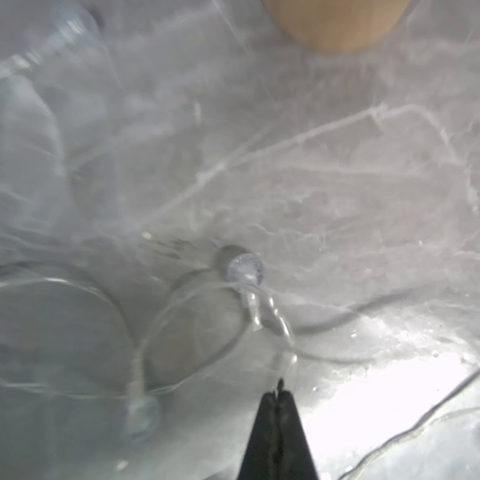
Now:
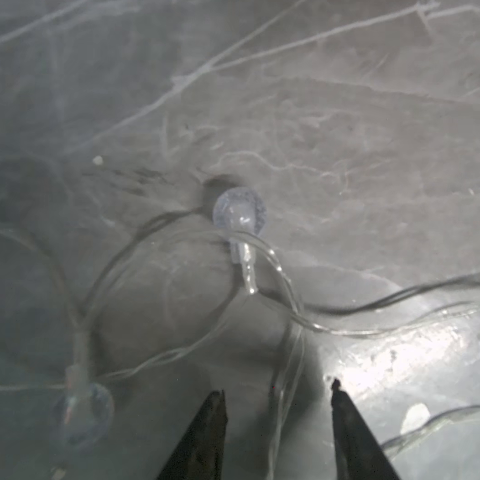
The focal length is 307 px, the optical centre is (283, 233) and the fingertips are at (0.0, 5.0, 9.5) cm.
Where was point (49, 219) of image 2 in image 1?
[115, 278]
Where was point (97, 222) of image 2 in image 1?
[147, 279]
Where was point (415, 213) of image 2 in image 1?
[377, 261]
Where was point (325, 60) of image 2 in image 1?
[305, 154]
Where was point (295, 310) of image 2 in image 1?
[289, 339]
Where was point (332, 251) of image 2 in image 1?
[316, 292]
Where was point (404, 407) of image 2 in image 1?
[378, 411]
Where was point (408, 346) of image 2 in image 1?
[377, 363]
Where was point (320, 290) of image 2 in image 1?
[308, 322]
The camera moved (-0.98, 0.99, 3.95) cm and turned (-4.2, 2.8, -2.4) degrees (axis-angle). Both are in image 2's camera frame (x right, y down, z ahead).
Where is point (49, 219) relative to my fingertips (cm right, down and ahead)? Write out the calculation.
Same point in image 1: (115, 278)
Lens distortion: small
Without the rotation = (115, 278) rotated by (4.2, -2.8, 2.4) degrees = (95, 249)
Shift in x = 95 - 49 = 46 px
Pixels from centre = 95 - 283 = -188 px
Depth = (focal length * move right - pixels from centre * move ahead) / shift = (307 * (-0.98) - (-188) * 3.95) / 46 = (-300.86 - (-742.6)) / 46 = 441.74 / 46 = 9.6 cm
Right of the camera = (x - centre x) * depth / focal length = (49 - 283) * 9.6 / 307 = -7.3 cm
Down from the camera = (y - centre y) * depth / focal length = (219 - 233) * 9.6 / 307 = -0.4 cm
From the fingertips = (right, down, depth) - fingertips = (-7.3, -0.4, 9.6) - (0.0, 5.0, 9.5) = (-7.3, -5.4, 0.1) cm
Between the fingers? no
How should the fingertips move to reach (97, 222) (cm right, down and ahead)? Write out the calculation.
Same point in image 1: (147, 279)
Lens distortion: small
Without the rotation = (147, 279) rotated by (4.2, -2.8, 2.4) degrees = (128, 251)
Shift in x = 128 - 97 = 31 px
Pixels from centre = 128 - 283 = -155 px
Depth = (focal length * move right - pixels from centre * move ahead) / shift = (307 * (-0.98) - (-155) * 3.95) / 31 = (-300.86 - (-612.25)) / 31 = 311.39 / 31 = 10.0 cm
Right of the camera = (x - centre x) * depth / focal length = (97 - 283) * 10.0 / 307 = -6.1 cm
Down from the camera = (y - centre y) * depth / focal length = (222 - 233) * 10.0 / 307 = -0.4 cm
From the fingertips = (right, down, depth) - fingertips = (-6.1, -0.4, 10.0) - (0.0, 5.0, 9.5) = (-6.1, -5.4, 0.5) cm
Between the fingers? no
